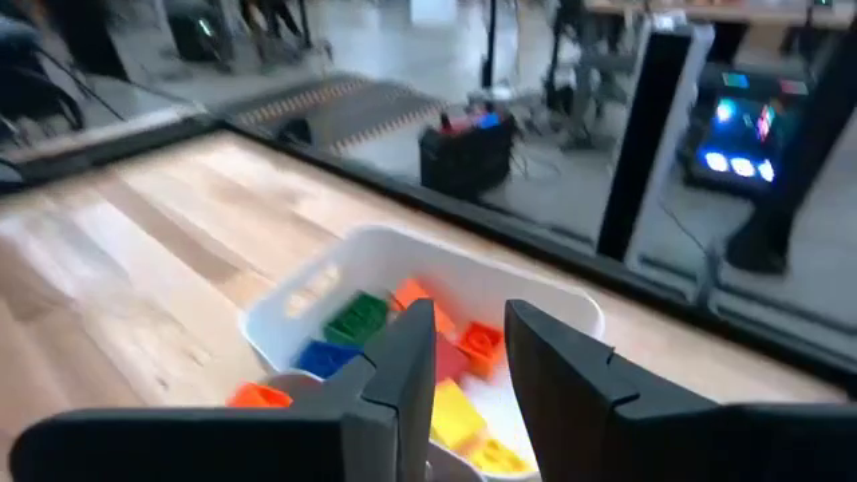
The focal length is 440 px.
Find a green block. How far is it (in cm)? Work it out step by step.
Position in the image: (358, 322)
Opposite edges: (336, 342), (381, 300)
Span in pixels = √((381 − 336)² + (342 − 300)²) = 62 px
Physical span ≈ 5.0 cm
Depth = focal length × physical span / span in pixels = 440 × 5.0 / 62 = 35.5 cm
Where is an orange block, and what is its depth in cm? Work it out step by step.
Position in the image: (480, 346)
Opposite edges: (470, 369), (491, 327)
Span in pixels = √((491 − 470)² + (369 − 327)²) = 47 px
Physical span ≈ 3.6 cm
Depth = focal length × physical span / span in pixels = 440 × 3.6 / 47 = 33.7 cm
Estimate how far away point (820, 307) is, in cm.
156.4
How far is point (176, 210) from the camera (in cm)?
52.9
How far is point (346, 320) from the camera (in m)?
0.341
